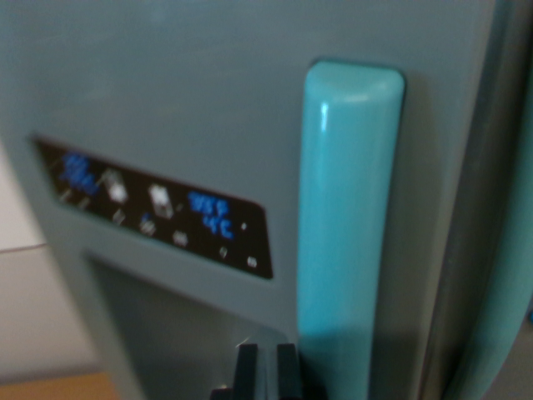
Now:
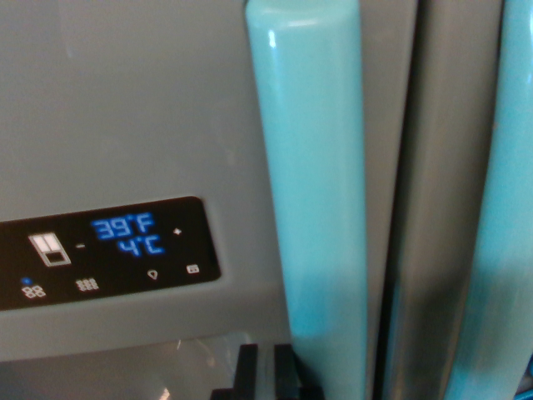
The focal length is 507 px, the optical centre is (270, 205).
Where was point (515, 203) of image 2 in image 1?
out of view
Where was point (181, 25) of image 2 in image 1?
out of view
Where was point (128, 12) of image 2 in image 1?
out of view
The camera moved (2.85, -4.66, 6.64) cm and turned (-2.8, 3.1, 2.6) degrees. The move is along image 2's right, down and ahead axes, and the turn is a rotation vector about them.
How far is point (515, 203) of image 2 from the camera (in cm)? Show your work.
Match in image 1: out of view, so can't triangulate
Depth by eye ≈ 12.0 cm
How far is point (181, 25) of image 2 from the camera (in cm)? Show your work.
Match in image 1: out of view, so can't triangulate
Depth by eye ≈ 11.9 cm
